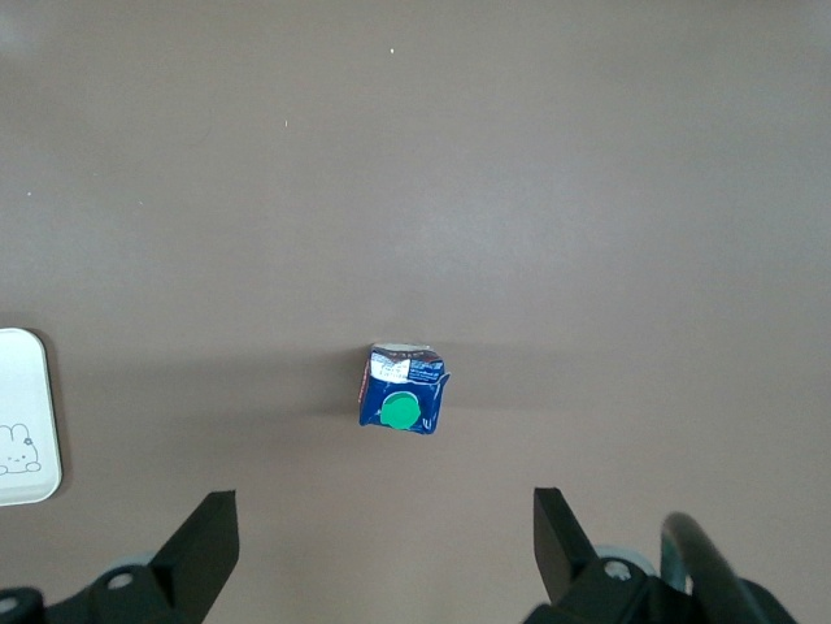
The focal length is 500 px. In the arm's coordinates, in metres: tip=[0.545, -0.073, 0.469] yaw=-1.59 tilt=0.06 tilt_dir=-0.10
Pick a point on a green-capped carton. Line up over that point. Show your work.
Green-capped carton: at (403, 389)
Where the gripper would land: (401, 367)
Gap right in the image: about 0.001 m
Gap up in the image: about -0.019 m
Image right, in the arm's axes = (cos(yaw), sin(yaw)) = (cos(-1.59), sin(-1.59)) = (-0.019, -1.000)
Image up, in the arm's axes = (-sin(yaw), cos(yaw)) = (1.000, -0.019)
Move = gap right * image right + gap up * image up = 0.001 * (-0.019, -1.000) + (-0.019) * (1.000, -0.019) = (-0.019, -0.001) m
New position = tip + move = (0.545, -0.073) + (-0.019, -0.001) = (0.526, -0.074) m
Length of the move = sqrt((-0.019)^2 + (-0.001)^2) = 0.019 m
Lined up before the move (within 0.02 m)? 0.019 < 0.02, so yes
